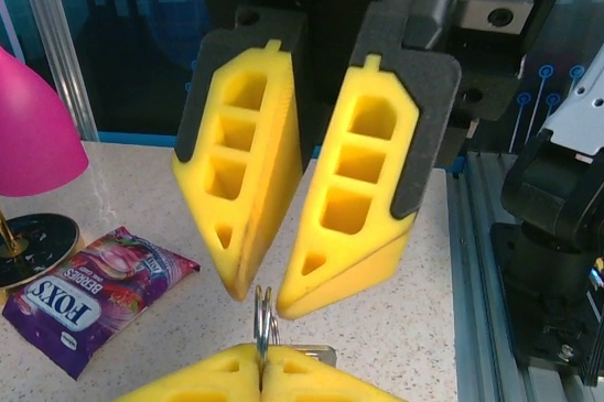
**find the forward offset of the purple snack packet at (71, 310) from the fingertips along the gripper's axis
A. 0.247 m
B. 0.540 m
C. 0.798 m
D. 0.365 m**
A. 0.247 m

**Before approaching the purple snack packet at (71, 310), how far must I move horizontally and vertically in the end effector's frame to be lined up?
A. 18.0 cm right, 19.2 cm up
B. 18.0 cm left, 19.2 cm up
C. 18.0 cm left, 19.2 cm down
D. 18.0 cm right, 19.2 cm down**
C. 18.0 cm left, 19.2 cm down

